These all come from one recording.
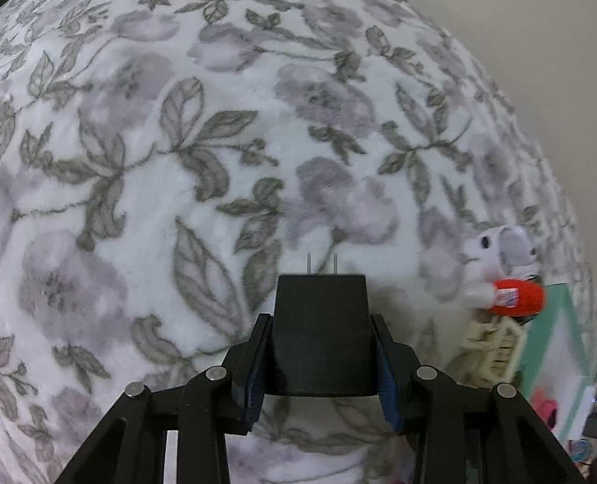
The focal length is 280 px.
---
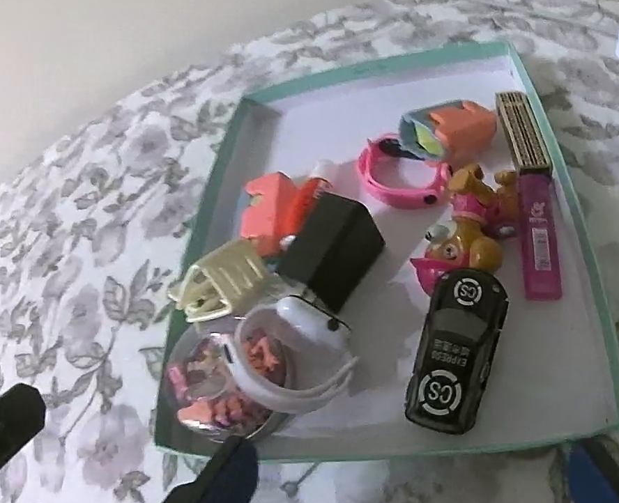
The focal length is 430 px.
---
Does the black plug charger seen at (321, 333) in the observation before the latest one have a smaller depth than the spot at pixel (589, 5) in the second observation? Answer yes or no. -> yes
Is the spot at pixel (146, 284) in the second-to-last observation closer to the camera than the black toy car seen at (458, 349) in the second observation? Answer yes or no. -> yes
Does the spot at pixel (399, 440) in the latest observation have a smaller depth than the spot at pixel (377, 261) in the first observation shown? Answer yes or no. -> no
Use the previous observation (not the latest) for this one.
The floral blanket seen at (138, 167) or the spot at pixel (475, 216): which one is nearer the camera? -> floral blanket seen at (138, 167)
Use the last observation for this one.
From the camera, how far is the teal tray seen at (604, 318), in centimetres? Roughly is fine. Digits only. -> 16
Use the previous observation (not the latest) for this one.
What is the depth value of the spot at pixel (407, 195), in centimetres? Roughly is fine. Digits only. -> 17
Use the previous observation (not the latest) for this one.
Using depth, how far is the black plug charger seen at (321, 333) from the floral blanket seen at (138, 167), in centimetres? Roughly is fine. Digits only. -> 12
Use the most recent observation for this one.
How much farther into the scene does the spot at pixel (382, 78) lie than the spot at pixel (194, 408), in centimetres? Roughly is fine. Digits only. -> 13
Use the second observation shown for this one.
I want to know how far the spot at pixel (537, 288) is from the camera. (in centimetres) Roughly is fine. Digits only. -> 19
